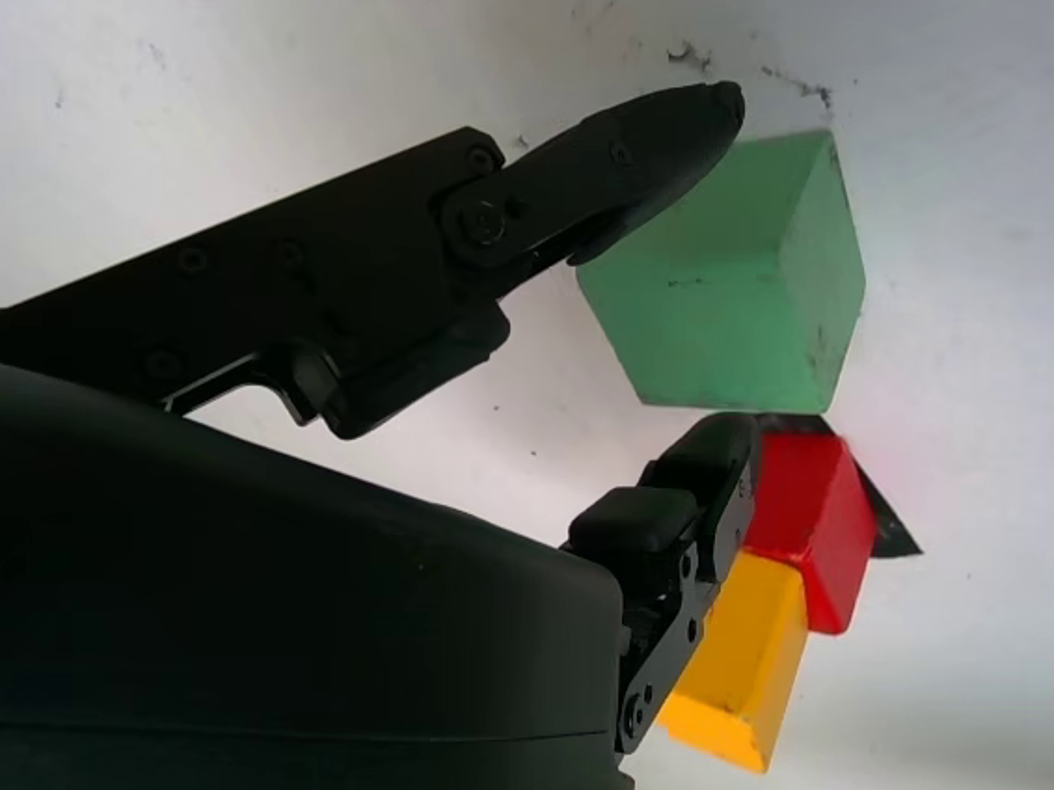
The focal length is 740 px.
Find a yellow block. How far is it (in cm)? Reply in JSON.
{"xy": [725, 707], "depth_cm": 19.7}
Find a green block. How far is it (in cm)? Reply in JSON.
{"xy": [758, 297], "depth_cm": 15.7}
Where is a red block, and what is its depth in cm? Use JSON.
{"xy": [812, 524], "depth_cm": 22.3}
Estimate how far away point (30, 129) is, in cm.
35.4
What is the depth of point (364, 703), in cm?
6.2
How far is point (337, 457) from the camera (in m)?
0.493
